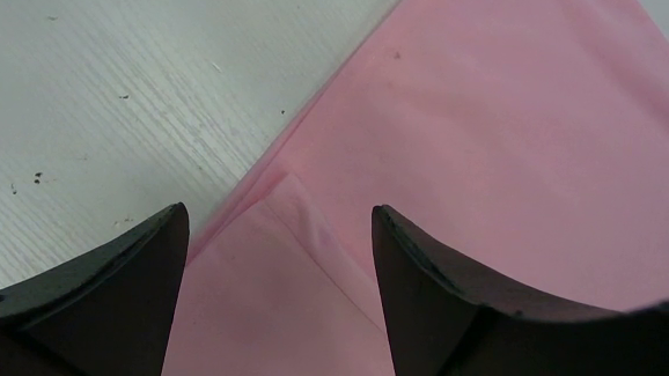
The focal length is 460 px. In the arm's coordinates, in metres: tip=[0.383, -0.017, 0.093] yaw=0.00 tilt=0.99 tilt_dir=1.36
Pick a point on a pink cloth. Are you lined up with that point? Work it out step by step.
Pink cloth: pixel (500, 112)
Spot straight below the gripper: (240, 207)
Error right in the image ≈ 0.151 m
Error up in the image ≈ 0.055 m
Image right, in the arm's axes = (cos(yaw), sin(yaw)) = (cos(0.00), sin(0.00)) = (1.000, 0.000)
Image up, in the arm's axes = (-sin(yaw), cos(yaw)) = (0.000, 1.000)
Move = error right × image right + error up × image up = 0.151 × (1.000, 0.000) + 0.055 × (0.000, 1.000) = (0.151, 0.055) m
Goal = tip + move = (0.383, -0.017) + (0.151, 0.055) = (0.534, 0.038) m
Length of the move = √(0.151² + 0.055²) = 0.161 m
Lined up (within 0.02 m)? 0.161 ≥ 0.02, so no
